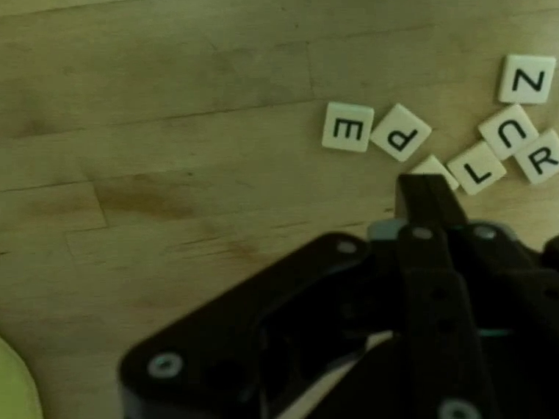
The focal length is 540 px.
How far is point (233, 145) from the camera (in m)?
0.222
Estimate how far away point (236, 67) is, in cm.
20.9
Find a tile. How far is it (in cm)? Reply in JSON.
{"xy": [400, 133], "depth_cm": 21.9}
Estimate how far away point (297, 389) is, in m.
0.108
